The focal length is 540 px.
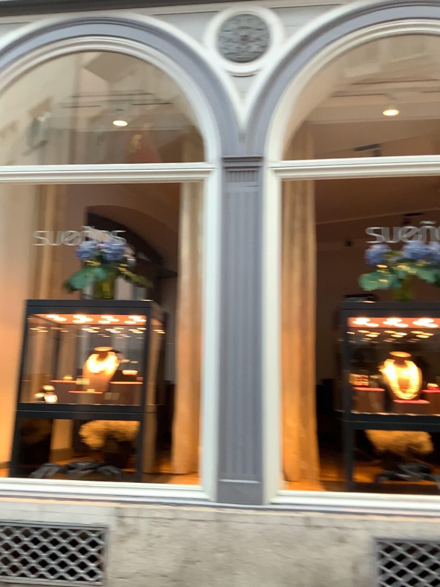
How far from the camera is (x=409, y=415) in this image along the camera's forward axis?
11.5 ft

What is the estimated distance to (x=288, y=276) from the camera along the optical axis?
335 cm

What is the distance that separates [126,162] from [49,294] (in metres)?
1.29

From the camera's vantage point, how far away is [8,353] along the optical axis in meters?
4.43

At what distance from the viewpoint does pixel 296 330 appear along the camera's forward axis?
329 centimetres

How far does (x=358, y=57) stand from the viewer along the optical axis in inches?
141

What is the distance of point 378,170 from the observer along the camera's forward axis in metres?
3.42

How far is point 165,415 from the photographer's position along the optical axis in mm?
4236

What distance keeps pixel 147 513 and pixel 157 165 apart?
7.07 ft

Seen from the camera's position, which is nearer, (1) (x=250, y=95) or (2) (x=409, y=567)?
(2) (x=409, y=567)

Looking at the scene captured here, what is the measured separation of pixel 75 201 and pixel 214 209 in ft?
5.65

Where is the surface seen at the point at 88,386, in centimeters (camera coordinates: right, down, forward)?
(-94, 66, 387)

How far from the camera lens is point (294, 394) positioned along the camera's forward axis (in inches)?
127

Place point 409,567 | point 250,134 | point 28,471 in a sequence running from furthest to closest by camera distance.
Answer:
1. point 28,471
2. point 250,134
3. point 409,567

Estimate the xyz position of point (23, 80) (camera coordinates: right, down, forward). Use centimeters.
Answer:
(-139, -151, 384)

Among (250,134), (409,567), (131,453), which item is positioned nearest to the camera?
(409,567)

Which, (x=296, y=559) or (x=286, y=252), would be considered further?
(x=286, y=252)

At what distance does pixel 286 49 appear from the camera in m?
3.59

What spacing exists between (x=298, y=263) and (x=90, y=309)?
149 cm

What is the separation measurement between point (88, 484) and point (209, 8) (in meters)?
3.20

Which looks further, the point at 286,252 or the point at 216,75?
the point at 216,75

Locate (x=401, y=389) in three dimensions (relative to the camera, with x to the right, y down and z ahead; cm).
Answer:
(120, 63, 359)

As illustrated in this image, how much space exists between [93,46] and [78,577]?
3.35 meters
